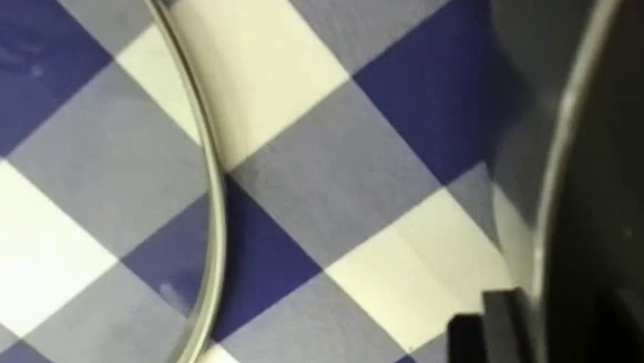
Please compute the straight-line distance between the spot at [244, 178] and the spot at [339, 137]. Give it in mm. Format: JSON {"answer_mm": 31}
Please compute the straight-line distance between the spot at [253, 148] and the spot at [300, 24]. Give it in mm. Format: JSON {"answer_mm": 39}
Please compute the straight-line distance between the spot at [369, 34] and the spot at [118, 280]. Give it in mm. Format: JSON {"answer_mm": 109}
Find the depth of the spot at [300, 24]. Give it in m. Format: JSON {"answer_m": 0.219}
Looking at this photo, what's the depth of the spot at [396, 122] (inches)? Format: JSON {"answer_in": 9.1}
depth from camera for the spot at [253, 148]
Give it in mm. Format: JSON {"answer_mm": 237}
